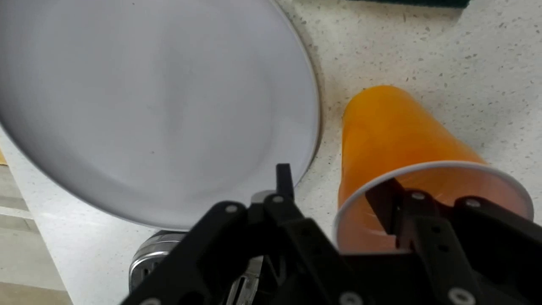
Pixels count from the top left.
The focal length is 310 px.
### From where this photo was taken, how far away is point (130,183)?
From the viewpoint of this photo, point (130,183) is 29.9 centimeters away.

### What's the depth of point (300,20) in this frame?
Point (300,20) has a depth from the camera of 20.7 centimeters.

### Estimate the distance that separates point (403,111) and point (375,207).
Measured in 3D, the distance from point (403,111) to point (375,207) is 6.4 centimeters.

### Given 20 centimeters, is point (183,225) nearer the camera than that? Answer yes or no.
no

